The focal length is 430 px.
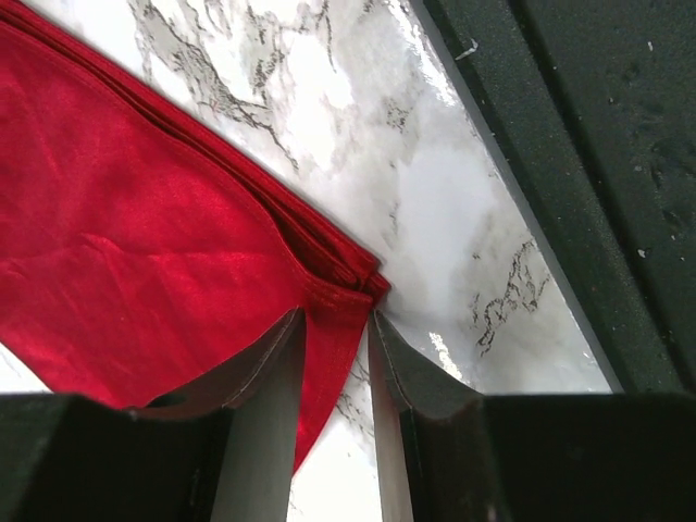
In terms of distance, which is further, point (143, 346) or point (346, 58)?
point (143, 346)

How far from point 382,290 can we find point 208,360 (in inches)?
4.24

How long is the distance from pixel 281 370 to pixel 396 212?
0.221ft

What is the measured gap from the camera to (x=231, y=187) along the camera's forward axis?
166mm

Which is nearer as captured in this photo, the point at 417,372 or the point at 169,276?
the point at 417,372

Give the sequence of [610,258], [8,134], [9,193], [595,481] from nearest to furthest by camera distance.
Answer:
[595,481] → [610,258] → [8,134] → [9,193]

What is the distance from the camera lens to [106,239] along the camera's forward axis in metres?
0.218

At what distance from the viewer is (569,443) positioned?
0.101 ft

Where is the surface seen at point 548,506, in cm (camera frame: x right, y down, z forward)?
(1.3, 1.6, 2.8)

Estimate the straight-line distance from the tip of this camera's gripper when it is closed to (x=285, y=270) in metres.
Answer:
0.033

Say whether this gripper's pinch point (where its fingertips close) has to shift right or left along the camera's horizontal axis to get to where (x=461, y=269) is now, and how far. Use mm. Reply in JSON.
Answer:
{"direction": "right", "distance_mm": 42}

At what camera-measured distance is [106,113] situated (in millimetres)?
186

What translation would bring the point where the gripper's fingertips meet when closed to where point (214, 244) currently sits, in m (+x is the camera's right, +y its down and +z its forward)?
(-0.052, -0.028, 0.034)

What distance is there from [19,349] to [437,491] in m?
0.359

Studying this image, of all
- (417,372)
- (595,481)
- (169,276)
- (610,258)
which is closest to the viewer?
(595,481)

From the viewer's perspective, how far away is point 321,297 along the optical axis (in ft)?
0.528

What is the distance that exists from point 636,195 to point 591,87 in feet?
0.098

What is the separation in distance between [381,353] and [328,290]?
5.8 centimetres

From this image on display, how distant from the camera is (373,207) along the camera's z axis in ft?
0.475

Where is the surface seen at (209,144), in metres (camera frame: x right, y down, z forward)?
(-0.055, -0.048, 0.166)

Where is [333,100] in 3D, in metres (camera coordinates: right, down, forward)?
(-0.006, -0.054, 0.139)

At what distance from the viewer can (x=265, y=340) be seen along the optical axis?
0.111 meters

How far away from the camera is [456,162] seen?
0.127 meters

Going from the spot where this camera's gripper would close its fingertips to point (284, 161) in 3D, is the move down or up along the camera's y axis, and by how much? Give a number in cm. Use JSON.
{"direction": "up", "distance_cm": 5.7}

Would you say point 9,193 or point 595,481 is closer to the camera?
point 595,481

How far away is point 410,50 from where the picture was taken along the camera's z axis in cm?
12.3

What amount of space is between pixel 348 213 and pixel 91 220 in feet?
0.494
